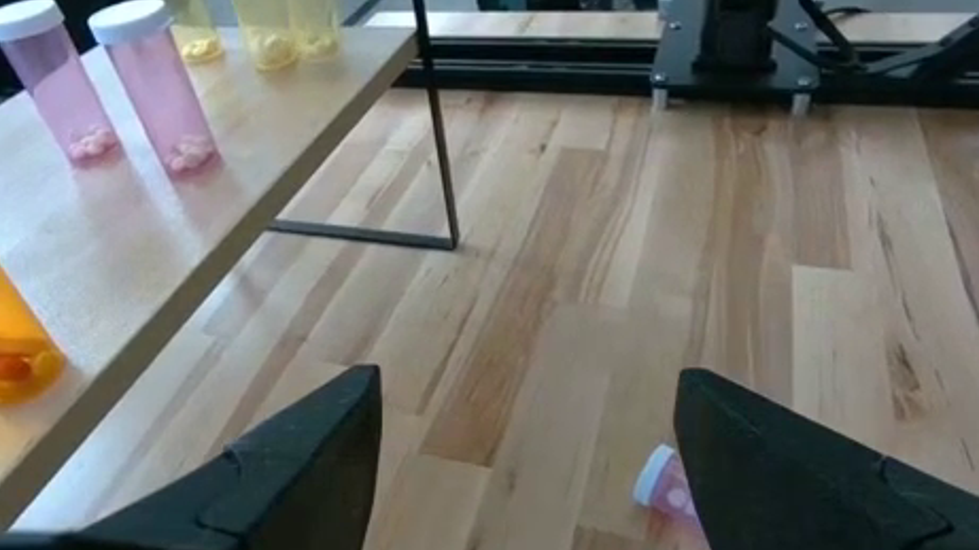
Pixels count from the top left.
Question: With sorted(objs, key=lambda o: o.x), would the pink bottle at <128, 24> appear after or before a detection at the image's centre column?
[A] before
[B] after
Answer: A

Question: If you guide a person facing the camera toward the pink bottle at <128, 24> by clock directions, with 12 straight ahead, is it closer to 9 o'clock or 3 o'clock?
[A] 3 o'clock
[B] 9 o'clock
Answer: A

